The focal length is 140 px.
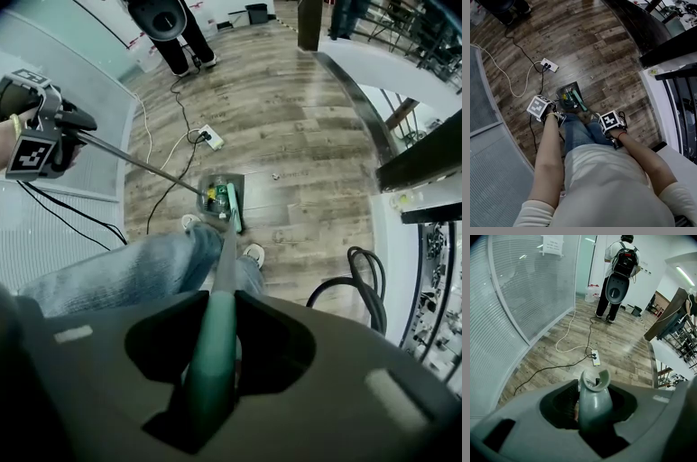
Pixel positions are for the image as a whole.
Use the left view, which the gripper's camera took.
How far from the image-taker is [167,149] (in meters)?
0.902

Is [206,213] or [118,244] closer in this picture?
[206,213]

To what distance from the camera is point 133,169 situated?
0.999 meters

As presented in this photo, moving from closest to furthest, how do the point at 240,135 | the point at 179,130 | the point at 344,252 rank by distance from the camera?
the point at 344,252 < the point at 240,135 < the point at 179,130

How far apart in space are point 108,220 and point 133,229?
23.9 centimetres

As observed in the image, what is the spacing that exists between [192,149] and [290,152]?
64.0cm

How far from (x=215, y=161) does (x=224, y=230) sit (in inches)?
17.22

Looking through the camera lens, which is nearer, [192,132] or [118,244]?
[192,132]

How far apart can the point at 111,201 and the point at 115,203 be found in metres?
0.041

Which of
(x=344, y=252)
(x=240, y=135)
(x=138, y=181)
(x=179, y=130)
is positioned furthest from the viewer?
(x=138, y=181)

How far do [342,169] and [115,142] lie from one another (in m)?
1.855

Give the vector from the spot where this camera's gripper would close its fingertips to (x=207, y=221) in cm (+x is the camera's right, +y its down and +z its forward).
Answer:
(-12.6, -10.7, 71.2)

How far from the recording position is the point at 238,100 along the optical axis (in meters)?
0.758

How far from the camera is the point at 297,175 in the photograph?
0.688 meters

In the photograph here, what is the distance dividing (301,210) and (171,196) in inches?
32.54

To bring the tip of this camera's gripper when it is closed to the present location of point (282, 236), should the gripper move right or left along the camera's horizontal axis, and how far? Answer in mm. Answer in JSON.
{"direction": "right", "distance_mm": 292}

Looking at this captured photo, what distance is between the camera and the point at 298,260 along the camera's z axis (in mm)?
694

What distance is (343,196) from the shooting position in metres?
0.626

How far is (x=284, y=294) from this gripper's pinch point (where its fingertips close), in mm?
747

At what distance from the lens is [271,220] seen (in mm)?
728

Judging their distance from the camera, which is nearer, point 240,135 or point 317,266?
point 317,266

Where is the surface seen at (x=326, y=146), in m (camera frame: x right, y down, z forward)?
(0.571, -0.488, 0.635)

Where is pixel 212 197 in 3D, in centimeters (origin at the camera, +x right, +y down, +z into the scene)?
(-10.5, -19.5, 76.5)

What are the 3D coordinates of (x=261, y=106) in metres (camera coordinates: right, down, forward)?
(0.223, -0.835, 0.721)

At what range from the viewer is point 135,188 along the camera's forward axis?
38.95 inches

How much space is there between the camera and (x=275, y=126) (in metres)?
0.706

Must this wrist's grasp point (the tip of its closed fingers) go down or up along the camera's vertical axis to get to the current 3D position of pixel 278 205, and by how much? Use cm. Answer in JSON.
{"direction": "up", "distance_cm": 18.8}
